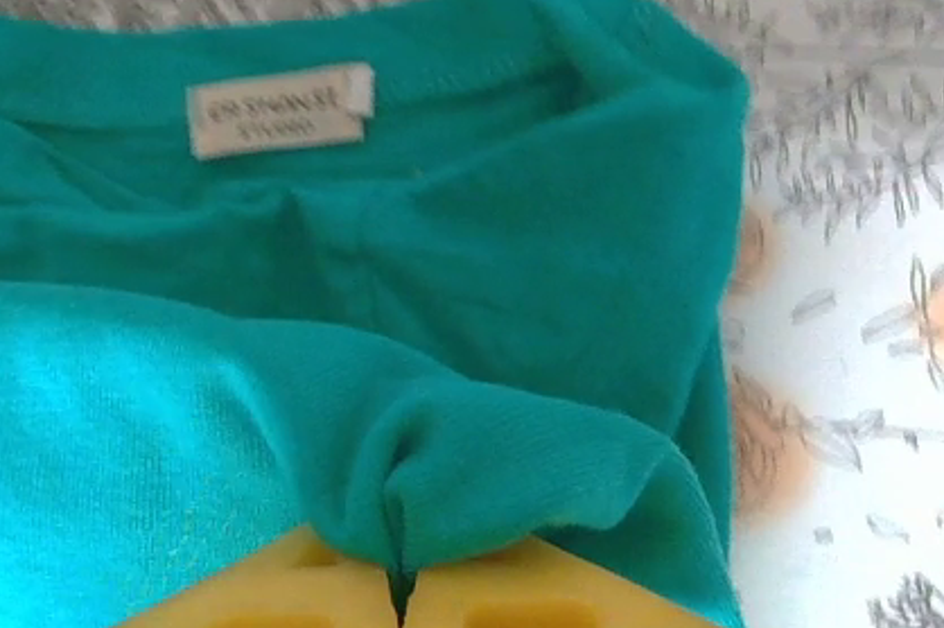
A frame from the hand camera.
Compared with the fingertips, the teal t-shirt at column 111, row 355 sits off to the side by 1.3 inches left.
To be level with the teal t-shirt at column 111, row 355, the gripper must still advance 0.6 inches.
